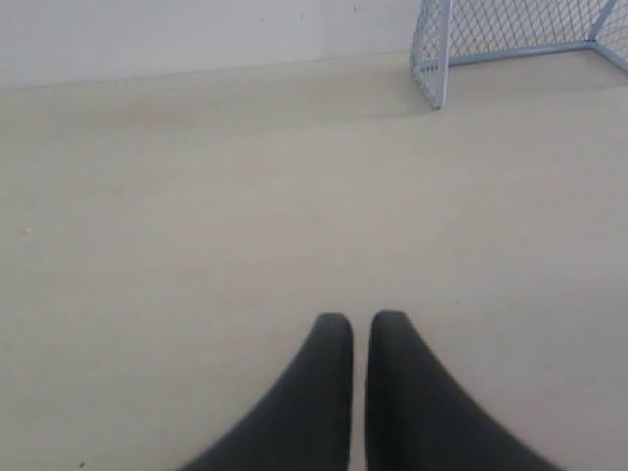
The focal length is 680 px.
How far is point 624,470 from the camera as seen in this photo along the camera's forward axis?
29.2 centimetres

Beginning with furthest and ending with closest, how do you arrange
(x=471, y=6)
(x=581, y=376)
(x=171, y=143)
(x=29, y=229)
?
(x=471, y=6)
(x=171, y=143)
(x=29, y=229)
(x=581, y=376)

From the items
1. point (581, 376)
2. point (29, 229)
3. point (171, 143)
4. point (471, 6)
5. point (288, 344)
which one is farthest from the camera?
point (471, 6)

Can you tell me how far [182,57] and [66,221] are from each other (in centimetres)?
25.8

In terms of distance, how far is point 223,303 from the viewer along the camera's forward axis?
1.339ft

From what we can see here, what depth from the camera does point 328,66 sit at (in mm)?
688

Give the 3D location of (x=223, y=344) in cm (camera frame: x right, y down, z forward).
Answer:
(-4.9, 6.0, 38.0)

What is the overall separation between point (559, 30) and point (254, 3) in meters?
0.311

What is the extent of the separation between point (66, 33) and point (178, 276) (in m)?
0.348

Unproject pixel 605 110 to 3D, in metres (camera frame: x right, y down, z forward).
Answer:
(0.247, -0.106, 0.558)

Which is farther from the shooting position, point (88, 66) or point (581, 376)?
point (88, 66)

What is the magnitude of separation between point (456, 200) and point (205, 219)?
176mm

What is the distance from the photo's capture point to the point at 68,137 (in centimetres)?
60.0

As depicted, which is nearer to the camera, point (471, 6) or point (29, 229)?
point (29, 229)

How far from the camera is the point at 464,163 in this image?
1.669 feet

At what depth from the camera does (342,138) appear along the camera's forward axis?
559 mm

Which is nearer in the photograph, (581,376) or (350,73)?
(581,376)

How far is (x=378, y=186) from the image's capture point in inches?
19.41

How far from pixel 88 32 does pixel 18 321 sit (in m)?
0.350

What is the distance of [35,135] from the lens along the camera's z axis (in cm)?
60.7

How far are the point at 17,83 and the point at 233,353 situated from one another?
0.451 m

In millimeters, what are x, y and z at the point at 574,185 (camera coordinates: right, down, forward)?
(184, -35, 467)

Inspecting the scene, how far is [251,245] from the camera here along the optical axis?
0.451 m
